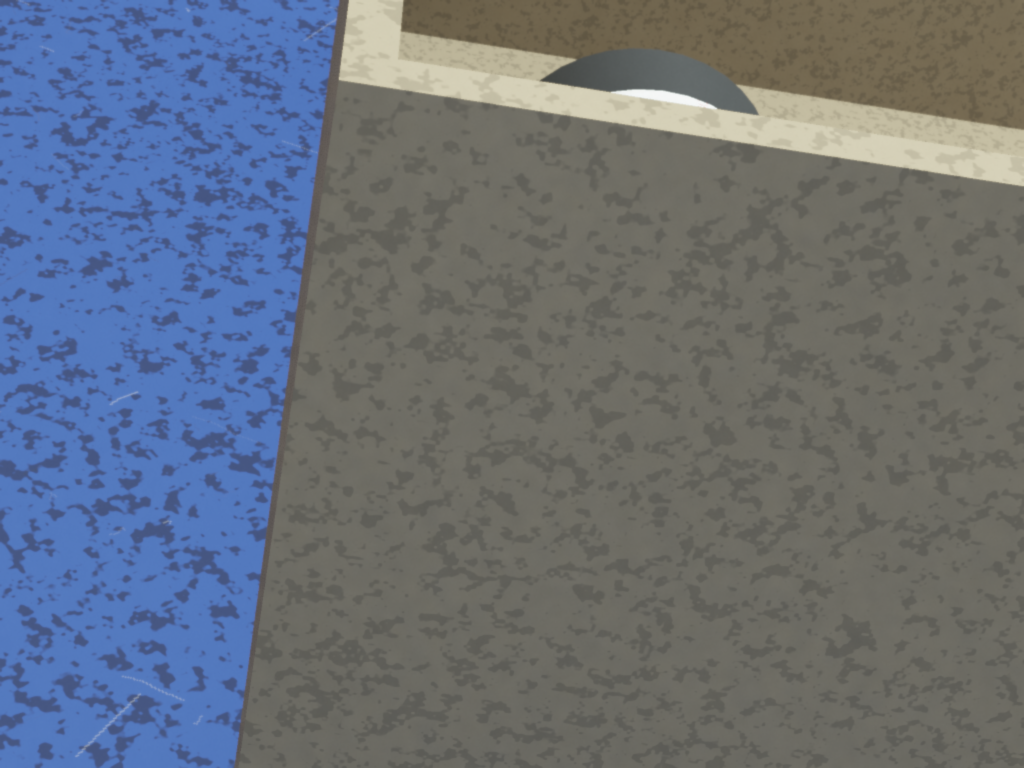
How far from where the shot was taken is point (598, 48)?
1.616 ft

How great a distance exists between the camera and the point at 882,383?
17.4 centimetres

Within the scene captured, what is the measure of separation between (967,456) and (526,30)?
0.33m

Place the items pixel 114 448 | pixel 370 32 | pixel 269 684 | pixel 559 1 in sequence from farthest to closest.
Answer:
pixel 559 1
pixel 114 448
pixel 269 684
pixel 370 32

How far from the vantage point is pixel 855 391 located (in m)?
0.17

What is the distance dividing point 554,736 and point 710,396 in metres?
0.04

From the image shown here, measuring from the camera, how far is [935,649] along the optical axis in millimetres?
194

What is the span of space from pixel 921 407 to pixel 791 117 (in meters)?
0.32

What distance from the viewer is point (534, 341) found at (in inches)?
6.74

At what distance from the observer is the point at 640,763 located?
0.20 m

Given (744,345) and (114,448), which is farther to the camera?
(114,448)

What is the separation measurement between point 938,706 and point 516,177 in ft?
0.24

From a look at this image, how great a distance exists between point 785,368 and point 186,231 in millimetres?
265

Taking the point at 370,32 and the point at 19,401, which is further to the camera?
the point at 19,401

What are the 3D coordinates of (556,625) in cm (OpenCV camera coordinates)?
(0.4, 2.2, 19.3)

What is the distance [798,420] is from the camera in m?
0.18

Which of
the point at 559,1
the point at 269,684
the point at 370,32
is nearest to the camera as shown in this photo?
the point at 370,32

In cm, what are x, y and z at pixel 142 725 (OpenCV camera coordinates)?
(-5.7, 5.3, 32.3)

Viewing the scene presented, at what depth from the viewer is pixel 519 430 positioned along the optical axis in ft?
0.58

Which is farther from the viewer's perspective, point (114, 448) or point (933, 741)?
point (114, 448)

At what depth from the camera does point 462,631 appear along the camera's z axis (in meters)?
0.19

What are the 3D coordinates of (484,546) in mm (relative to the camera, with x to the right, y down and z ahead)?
(-2, 15, 186)
